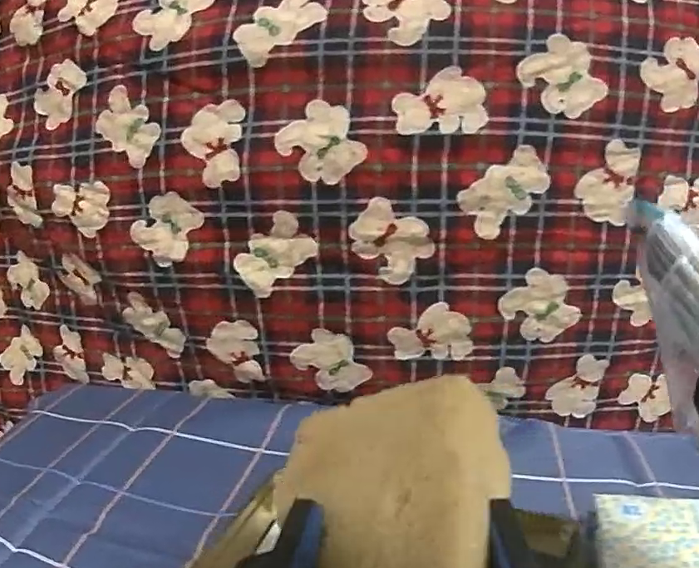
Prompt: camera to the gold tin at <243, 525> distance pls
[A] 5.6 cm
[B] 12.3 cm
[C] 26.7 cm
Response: [C]

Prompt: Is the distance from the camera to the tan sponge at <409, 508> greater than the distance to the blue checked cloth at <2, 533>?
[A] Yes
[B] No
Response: [B]

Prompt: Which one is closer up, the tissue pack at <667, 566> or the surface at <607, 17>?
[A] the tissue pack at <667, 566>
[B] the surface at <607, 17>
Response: [A]

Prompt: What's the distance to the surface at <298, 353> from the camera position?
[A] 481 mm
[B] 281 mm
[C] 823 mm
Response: [A]

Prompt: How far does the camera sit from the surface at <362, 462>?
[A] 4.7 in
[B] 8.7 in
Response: [A]

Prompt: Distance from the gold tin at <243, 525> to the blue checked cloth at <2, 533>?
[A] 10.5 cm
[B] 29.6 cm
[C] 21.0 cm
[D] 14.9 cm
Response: [C]

